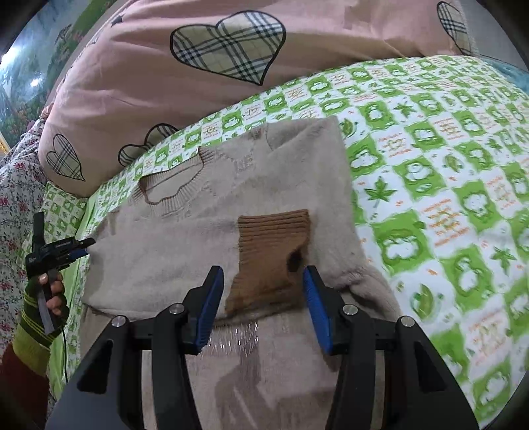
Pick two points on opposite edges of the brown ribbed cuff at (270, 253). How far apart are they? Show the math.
Real span ~ 7.3 cm
Endpoints: (262, 307), (276, 214)
Span in pixels = sqrt((276 - 262)**2 + (307 - 214)**2) = 94 px
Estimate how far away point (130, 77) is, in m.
0.265
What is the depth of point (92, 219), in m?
0.419
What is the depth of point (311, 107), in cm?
24.4
